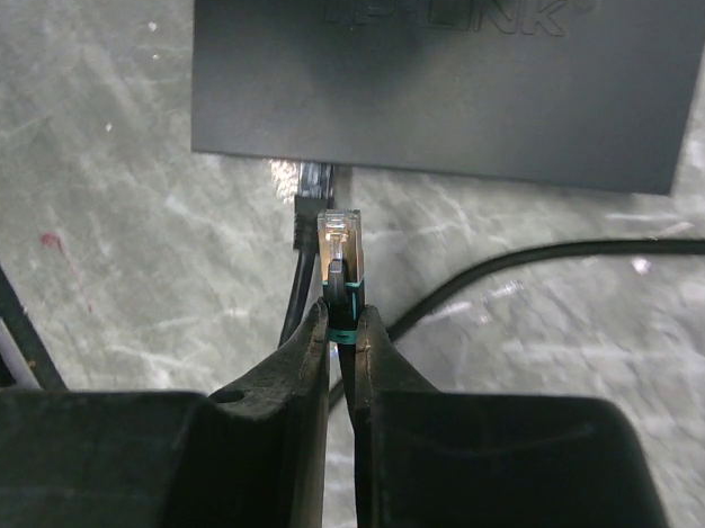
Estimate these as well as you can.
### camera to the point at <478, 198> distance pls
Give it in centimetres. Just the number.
16.8

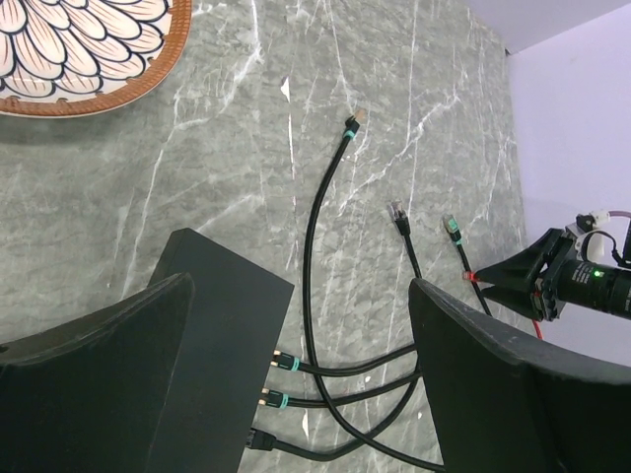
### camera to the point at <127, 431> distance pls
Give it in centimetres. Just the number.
10.1

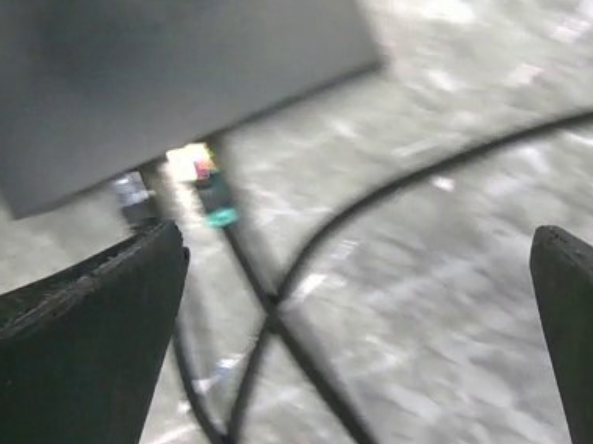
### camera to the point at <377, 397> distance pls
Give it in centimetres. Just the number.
27.2

